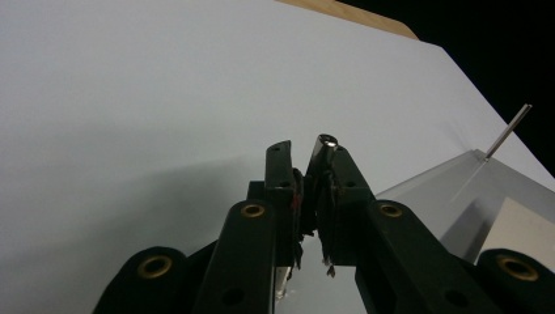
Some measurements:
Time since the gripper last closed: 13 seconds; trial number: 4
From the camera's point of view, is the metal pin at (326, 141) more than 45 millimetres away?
Yes
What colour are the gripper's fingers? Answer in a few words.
Black
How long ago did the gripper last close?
The gripper last closed 13 seconds ago.
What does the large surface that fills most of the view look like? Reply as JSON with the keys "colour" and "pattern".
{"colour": "white", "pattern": "plain"}
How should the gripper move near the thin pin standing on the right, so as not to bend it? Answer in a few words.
Slowly, without knocking it sideways
